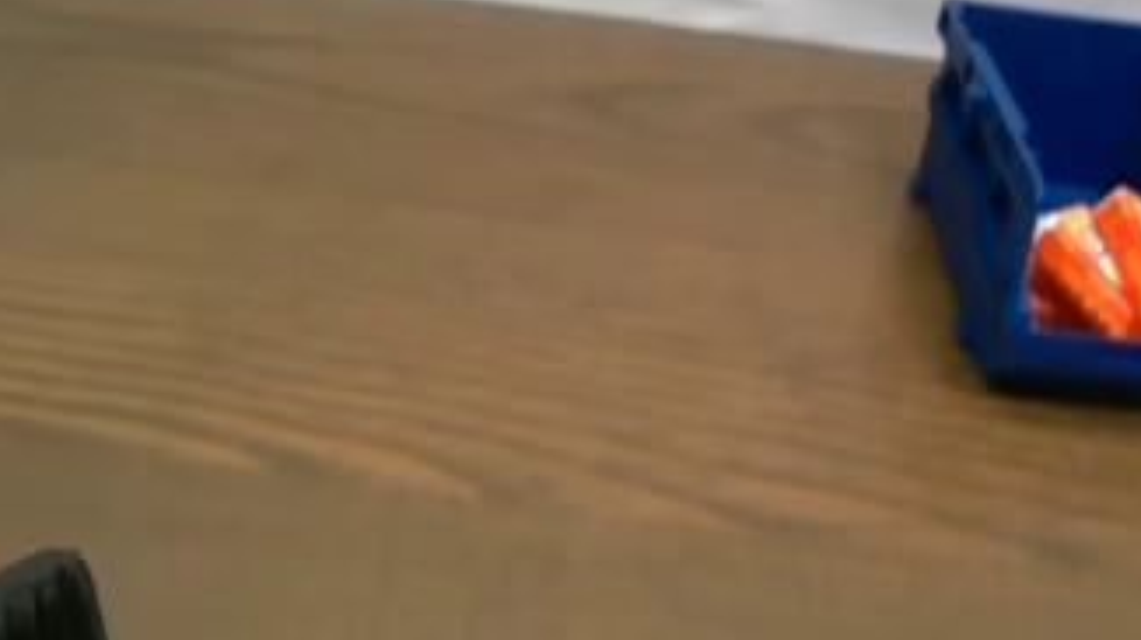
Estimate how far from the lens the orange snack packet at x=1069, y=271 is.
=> Approximately 39.1 centimeters.
